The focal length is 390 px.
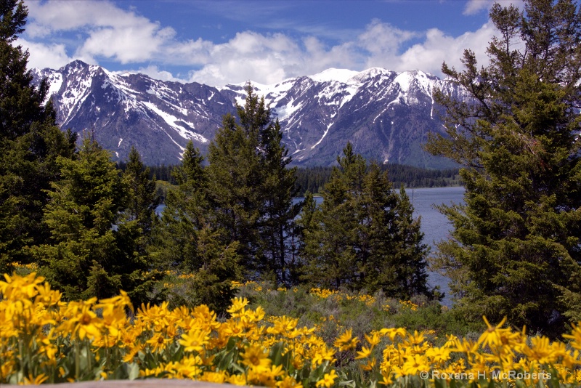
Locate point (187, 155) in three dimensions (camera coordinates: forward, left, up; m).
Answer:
(23.20, 6.10, 2.25)

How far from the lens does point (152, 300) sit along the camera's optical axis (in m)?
8.83

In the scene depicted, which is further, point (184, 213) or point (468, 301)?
point (184, 213)

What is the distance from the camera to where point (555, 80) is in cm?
1260

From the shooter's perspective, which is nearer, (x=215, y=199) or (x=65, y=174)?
(x=65, y=174)

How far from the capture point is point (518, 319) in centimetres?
1006

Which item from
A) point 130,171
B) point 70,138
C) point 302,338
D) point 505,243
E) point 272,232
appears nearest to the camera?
point 302,338

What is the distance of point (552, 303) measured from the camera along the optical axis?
9656 mm

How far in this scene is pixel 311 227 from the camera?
889 inches

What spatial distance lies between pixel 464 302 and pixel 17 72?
19286 mm

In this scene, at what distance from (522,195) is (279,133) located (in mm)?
14127

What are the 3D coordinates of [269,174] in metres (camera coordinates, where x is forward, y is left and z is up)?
(20.69, 1.13, 1.05)

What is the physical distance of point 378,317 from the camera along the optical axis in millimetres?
11391

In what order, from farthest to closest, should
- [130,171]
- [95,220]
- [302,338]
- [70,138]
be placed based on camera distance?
[130,171] → [70,138] → [95,220] → [302,338]

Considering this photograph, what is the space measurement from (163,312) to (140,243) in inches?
308

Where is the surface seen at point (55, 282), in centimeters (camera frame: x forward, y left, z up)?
(822, 491, -184)

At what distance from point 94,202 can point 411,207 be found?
1590 cm

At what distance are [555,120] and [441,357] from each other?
10.8 meters

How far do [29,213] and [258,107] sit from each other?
1191cm

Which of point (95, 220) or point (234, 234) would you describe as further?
point (234, 234)

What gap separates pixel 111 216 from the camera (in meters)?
8.57

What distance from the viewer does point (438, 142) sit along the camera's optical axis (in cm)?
1508

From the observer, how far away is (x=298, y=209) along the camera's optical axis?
74.1ft
